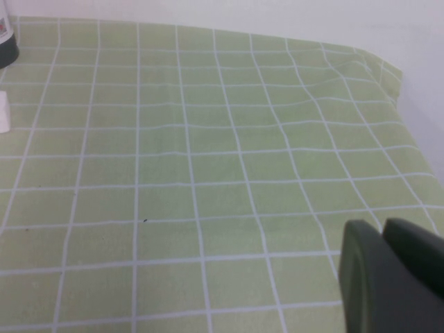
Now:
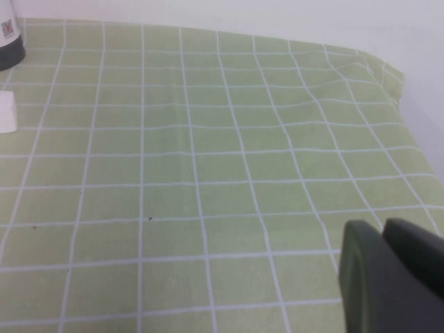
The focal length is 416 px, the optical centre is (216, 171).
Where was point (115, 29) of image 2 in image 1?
[110, 27]
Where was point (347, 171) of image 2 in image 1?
[345, 170]
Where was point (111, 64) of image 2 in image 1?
[106, 63]
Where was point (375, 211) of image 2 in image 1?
[374, 212]
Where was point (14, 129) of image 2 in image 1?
[7, 129]
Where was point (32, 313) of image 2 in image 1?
[25, 317]
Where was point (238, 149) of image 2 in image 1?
[235, 149]
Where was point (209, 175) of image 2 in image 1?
[205, 175]
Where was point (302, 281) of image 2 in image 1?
[300, 283]
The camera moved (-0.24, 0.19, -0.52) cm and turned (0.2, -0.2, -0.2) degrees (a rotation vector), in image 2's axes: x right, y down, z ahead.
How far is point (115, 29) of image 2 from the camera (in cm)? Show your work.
In image 1: (110, 27)
Lens distortion: small
Corrected for the turn = (110, 27) rotated by (-0.2, 0.2, 0.2) degrees = (112, 28)
Parallax in x = 112 - 115 = -3 px, too small to triangulate
Depth by eye ≈ 55.1 cm
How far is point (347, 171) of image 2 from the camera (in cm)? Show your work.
In image 1: (345, 170)
Lens distortion: small
Corrected for the turn = (345, 170) rotated by (-0.2, 0.2, 0.2) degrees = (347, 172)
Parallax in y = 172 - 171 = 1 px, too small to triangulate
Depth by eye ≈ 40.8 cm
